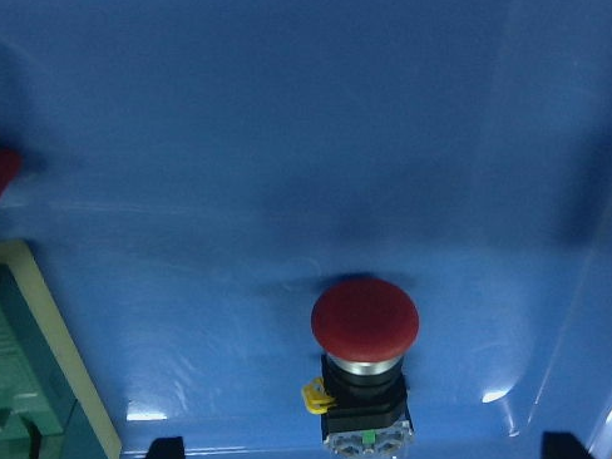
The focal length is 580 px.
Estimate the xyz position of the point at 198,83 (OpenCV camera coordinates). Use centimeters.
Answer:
(-3.1, -4.2, 16.7)

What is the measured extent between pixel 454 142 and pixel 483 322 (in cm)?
8.3

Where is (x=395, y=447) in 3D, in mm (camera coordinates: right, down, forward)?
(35, 86, 228)

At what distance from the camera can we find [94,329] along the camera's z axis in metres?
0.220

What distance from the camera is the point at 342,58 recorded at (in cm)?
16.4

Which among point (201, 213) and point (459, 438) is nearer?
point (201, 213)

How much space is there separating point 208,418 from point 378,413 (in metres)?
0.084

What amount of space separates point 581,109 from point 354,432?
0.451 feet

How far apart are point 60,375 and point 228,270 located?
0.071 m

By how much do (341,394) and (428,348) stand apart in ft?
0.157

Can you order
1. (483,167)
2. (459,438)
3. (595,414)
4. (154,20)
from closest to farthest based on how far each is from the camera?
(154,20) < (483,167) < (595,414) < (459,438)

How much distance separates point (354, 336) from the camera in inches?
7.47

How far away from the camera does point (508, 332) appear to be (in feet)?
0.761

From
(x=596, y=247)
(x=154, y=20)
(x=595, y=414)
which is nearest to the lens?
(x=154, y=20)

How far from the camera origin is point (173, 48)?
0.160m

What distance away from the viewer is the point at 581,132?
0.181m

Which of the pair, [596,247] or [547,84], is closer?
[547,84]

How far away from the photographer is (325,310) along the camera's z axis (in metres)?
0.198

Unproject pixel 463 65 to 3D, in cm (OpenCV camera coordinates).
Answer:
(4.5, -4.7, 16.7)

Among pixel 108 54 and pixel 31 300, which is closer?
pixel 108 54

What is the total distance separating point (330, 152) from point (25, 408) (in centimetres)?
13.4

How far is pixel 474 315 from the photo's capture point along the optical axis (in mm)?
225

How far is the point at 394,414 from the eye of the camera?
0.693 ft
